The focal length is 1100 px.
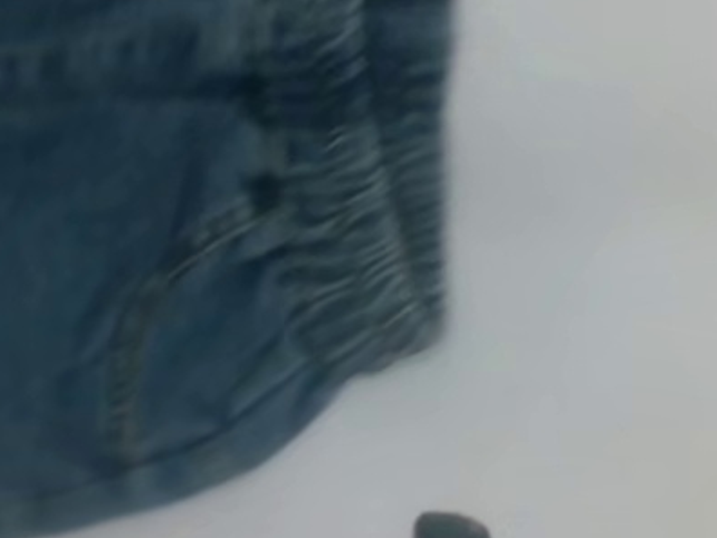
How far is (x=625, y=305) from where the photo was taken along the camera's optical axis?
38.6 cm

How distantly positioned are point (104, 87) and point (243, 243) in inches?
3.48

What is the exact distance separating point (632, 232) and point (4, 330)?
0.759 feet

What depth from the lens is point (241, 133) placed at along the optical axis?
0.417m

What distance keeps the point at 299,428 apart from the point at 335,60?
140 millimetres

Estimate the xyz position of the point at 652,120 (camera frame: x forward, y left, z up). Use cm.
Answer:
(40.4, -10.4, 5.3)

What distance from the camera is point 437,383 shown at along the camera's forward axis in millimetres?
386

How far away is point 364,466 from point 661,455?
98 mm

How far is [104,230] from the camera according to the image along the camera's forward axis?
1.355 ft

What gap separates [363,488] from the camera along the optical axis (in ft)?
1.244

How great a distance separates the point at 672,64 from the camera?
410 mm

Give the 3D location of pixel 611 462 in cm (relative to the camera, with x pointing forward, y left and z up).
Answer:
(37.2, -8.3, -6.4)

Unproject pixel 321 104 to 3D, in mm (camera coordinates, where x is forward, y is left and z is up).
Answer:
(417, 14, 62)

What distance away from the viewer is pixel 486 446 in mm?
378

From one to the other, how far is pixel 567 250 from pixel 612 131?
0.047m

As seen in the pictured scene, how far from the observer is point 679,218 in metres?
0.393

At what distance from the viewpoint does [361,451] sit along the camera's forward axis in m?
0.383

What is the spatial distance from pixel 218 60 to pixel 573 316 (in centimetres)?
16.6
